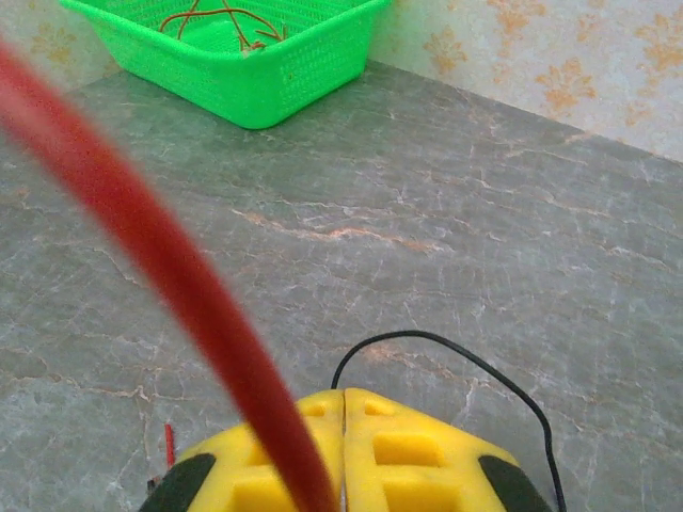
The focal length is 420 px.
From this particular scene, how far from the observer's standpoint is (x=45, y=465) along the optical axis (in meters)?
0.231

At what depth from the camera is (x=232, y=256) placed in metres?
0.331

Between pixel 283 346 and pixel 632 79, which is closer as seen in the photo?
pixel 283 346

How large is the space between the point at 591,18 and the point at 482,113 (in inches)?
4.96

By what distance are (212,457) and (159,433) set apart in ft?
0.692

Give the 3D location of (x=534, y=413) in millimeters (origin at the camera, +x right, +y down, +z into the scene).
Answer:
(109, 93, 240)

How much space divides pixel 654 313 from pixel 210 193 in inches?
14.32

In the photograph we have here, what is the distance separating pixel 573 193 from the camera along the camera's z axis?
366 mm

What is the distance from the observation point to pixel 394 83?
51.6cm

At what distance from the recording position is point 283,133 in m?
0.448

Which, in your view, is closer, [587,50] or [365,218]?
[365,218]

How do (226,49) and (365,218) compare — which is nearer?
(365,218)

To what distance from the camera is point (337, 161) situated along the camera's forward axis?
0.410 metres

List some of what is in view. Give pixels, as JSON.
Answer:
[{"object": "blurred red wire", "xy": [161, 257]}, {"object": "black wire", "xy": [470, 357]}]

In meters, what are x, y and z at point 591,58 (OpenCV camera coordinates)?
(0.235, -0.186, 0.395)

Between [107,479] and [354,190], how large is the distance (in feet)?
0.901

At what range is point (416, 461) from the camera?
0.073m

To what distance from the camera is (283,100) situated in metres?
0.430
